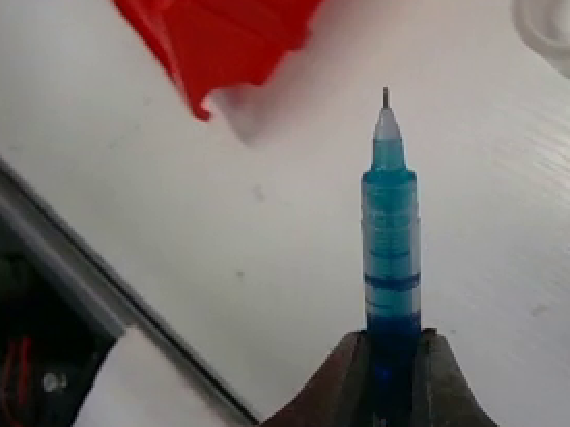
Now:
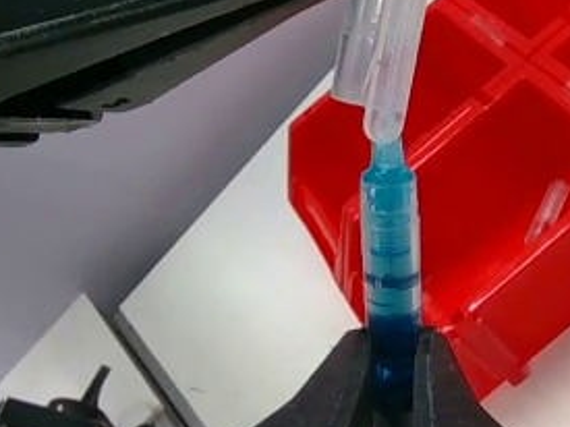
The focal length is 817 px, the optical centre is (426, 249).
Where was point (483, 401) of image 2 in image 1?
[272, 77]
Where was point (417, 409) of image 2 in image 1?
on the gripper
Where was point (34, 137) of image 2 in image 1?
out of view
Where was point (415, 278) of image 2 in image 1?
moved
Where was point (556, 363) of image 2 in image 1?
[336, 15]
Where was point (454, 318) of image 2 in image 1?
out of view
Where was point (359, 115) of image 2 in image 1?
out of view
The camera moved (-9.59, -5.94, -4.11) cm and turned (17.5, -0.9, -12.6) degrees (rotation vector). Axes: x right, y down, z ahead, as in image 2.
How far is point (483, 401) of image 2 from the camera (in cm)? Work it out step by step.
Match in image 1: (272, 77)
Lens distortion: small
Without the rotation = (272, 77) rotated by (-17.5, 0.9, 12.6) degrees = (302, 300)
Parallax in x = 302 - 483 = -181 px
Pixels from centre = 302 - 426 = -124 px
Depth = (focal length * move right - pixels from centre * move ahead) / parallax = (817 * (-9.59) - (-124) * (-4.11)) / (-181) = (-7835.03 - 509.64) / (-181) = -8344.67 / (-181) = 46.1 cm
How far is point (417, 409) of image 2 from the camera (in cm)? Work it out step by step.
Match in image 1: it moves with the camera, so can't triangulate
Estimated depth ~ 10.3 cm
